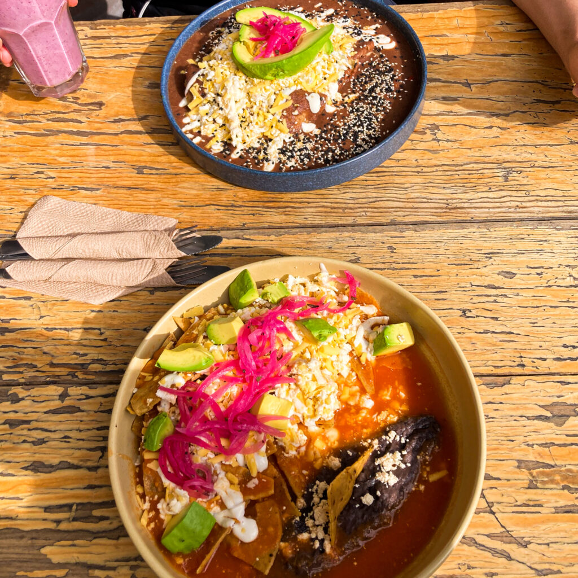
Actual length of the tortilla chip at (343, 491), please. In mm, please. 70
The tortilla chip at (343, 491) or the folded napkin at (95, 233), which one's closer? tortilla chip
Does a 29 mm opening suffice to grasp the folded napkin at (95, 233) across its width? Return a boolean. false
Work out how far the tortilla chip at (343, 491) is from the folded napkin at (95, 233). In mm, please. 300
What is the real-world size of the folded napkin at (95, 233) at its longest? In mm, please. 124
